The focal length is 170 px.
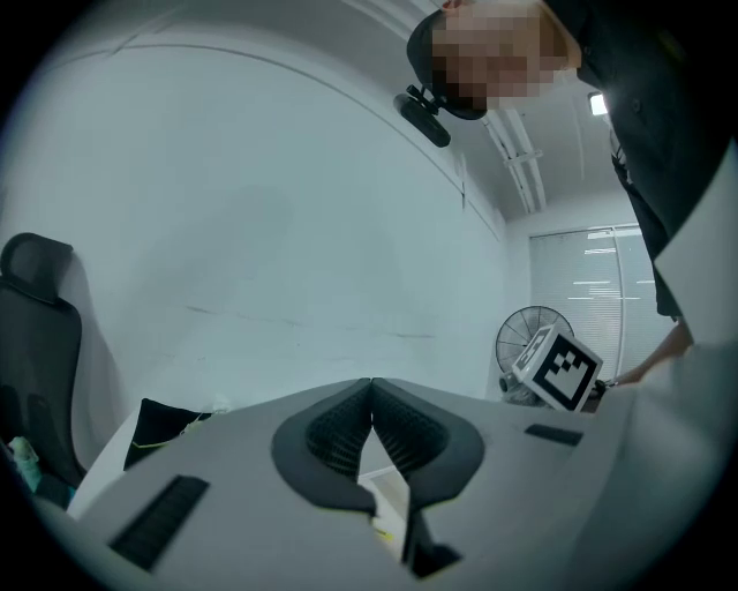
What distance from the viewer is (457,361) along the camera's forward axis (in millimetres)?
1019

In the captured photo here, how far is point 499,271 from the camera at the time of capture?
5.024ft

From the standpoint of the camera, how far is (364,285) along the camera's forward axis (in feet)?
2.072

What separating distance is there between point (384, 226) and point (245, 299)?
1.831 ft

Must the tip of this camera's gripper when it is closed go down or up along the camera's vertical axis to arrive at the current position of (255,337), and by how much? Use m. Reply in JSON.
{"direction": "down", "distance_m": 0.068}

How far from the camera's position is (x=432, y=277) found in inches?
33.97

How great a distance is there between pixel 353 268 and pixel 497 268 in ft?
5.229

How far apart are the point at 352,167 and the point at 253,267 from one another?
509mm

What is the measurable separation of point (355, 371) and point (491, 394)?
1683mm

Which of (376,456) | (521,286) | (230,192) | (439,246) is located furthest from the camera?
(521,286)

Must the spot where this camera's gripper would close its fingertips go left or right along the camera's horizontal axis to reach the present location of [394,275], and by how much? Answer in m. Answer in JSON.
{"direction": "right", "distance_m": 0.093}

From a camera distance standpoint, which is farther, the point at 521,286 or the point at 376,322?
the point at 521,286

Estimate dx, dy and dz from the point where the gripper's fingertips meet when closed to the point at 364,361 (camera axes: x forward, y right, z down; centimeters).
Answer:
(52.1, -2.9, 20.3)

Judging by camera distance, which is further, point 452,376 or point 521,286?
point 521,286

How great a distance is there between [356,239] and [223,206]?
17.10 inches

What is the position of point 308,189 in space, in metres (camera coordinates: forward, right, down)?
(0.499, -0.202, -0.339)

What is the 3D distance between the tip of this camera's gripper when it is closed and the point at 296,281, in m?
0.456

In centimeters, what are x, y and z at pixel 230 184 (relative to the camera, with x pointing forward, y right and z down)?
(36.4, -39.8, -31.2)

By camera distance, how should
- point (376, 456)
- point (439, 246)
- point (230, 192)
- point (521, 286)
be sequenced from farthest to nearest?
point (521, 286) → point (439, 246) → point (376, 456) → point (230, 192)

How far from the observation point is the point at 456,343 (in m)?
1.001

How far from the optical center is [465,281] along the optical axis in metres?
1.067

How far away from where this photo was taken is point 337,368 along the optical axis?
568mm

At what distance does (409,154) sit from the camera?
0.772 metres

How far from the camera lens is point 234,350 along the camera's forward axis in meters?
0.394

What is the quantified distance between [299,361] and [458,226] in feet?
3.816

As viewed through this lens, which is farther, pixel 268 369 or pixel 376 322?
pixel 376 322

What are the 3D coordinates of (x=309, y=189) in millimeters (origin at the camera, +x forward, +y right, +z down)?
(501, -198, -340)
